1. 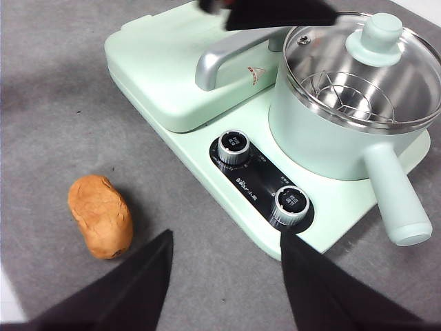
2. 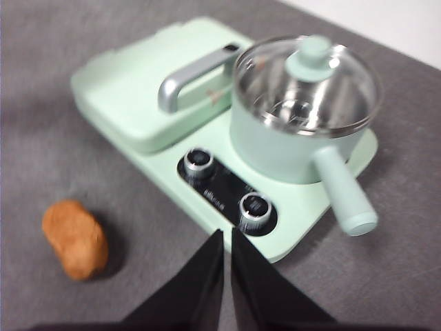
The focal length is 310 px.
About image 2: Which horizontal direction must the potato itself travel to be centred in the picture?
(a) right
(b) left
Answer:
(a) right
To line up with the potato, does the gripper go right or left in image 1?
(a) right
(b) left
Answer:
(b) left
